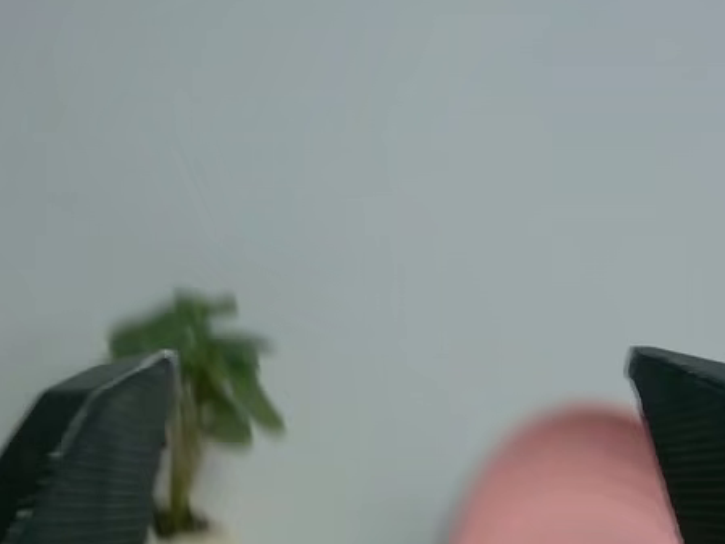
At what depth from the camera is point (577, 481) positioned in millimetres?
205

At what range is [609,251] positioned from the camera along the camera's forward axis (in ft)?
2.605

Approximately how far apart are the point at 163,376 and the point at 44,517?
3.5 centimetres

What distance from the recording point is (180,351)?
1.631ft

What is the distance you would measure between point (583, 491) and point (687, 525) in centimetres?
12.5

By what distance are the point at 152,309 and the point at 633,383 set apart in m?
0.559

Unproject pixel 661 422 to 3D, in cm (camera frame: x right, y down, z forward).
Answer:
(4.4, 2.2, 9.4)

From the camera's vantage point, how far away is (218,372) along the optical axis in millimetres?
524

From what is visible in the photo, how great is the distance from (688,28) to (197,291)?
65.7cm

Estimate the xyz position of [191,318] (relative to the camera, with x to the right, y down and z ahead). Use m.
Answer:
(-0.132, 0.036, 0.489)

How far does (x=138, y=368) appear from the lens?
8.3cm

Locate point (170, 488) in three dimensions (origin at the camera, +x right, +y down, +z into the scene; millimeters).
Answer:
(-167, 189, 541)

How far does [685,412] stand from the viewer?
87 millimetres

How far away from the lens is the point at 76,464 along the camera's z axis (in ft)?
0.211

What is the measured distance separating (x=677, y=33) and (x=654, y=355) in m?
0.828

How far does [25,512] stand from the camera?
0.056 meters

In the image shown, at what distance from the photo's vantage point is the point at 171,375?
95 millimetres
